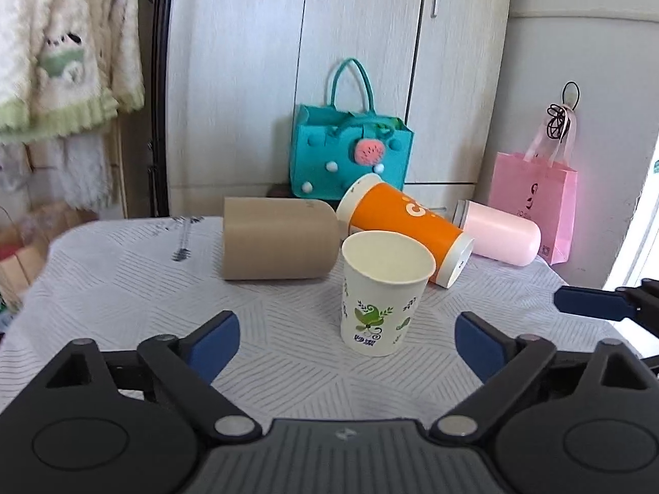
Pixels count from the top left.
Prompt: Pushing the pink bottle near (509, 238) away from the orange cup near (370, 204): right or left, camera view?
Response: right

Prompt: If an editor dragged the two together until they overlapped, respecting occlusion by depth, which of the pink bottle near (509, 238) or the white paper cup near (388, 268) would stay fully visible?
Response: the white paper cup

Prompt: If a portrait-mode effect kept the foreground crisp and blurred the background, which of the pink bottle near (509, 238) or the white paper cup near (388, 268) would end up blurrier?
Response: the pink bottle

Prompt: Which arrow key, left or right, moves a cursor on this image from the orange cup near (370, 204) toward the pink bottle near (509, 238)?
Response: right

